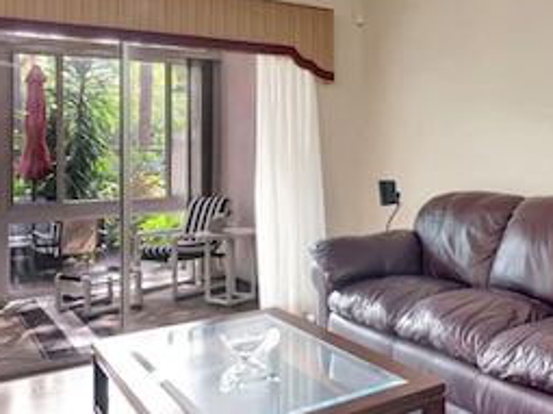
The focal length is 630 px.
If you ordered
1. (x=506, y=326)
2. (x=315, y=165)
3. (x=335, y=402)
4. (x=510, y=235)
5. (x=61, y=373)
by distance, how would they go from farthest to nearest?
(x=315, y=165) > (x=61, y=373) > (x=510, y=235) > (x=506, y=326) > (x=335, y=402)

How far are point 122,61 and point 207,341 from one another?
2.36 m

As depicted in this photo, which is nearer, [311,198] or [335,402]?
[335,402]

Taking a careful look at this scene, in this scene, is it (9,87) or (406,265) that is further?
(9,87)

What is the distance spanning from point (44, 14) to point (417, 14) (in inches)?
90.1

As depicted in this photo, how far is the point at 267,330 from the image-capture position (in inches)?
112

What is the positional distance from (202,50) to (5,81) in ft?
3.88

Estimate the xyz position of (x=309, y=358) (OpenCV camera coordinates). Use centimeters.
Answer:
(14, 56, 242)

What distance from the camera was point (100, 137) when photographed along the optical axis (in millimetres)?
4575

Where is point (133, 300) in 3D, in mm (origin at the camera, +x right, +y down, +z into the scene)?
(-945, 647, 4944)

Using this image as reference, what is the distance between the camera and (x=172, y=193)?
4.90m

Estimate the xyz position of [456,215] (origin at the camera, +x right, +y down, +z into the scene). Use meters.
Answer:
(1.03, 0.05, 3.52)

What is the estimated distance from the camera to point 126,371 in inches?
93.2

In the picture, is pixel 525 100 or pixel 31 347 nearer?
pixel 525 100

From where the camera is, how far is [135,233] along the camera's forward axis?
472 centimetres

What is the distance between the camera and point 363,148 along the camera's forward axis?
5.01 m

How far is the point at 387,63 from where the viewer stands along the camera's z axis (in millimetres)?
4669

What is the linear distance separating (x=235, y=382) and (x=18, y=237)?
2.73 meters

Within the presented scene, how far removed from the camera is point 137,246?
187 inches

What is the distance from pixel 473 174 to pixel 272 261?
5.50 feet

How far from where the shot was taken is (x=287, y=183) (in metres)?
4.80

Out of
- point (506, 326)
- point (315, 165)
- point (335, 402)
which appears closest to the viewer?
point (335, 402)

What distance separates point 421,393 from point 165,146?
10.8 ft
